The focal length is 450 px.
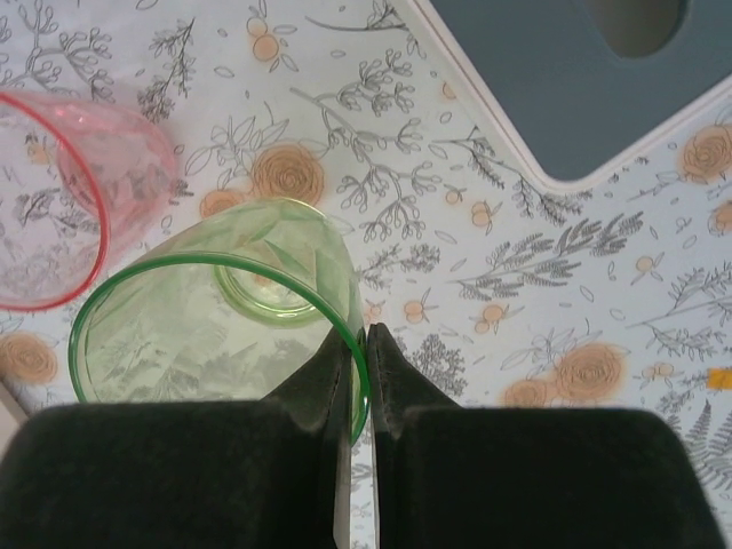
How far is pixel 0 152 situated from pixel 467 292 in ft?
0.885

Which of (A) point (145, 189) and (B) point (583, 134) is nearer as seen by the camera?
(B) point (583, 134)

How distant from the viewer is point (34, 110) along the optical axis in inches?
5.84

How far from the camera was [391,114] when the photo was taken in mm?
229

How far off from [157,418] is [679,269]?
297 millimetres

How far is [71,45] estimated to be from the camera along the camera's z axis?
22.0 cm

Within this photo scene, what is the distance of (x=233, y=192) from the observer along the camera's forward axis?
0.247m

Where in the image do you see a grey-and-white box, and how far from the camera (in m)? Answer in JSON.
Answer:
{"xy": [573, 80], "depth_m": 0.167}

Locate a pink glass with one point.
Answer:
(52,200)

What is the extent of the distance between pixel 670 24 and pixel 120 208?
217mm

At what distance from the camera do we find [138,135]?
0.705ft

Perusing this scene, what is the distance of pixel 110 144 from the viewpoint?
185mm

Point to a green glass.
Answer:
(216, 320)

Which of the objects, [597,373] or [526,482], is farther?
[597,373]

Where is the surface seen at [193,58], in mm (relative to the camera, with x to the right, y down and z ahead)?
(-87, -106, 221)

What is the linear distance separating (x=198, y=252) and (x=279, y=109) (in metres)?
0.136

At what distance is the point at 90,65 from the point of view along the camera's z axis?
224 mm

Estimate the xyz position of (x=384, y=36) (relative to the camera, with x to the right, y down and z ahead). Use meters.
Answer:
(0.008, -0.114, 0.215)

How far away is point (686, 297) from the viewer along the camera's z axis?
0.264 metres

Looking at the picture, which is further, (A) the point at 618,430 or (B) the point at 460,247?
(B) the point at 460,247
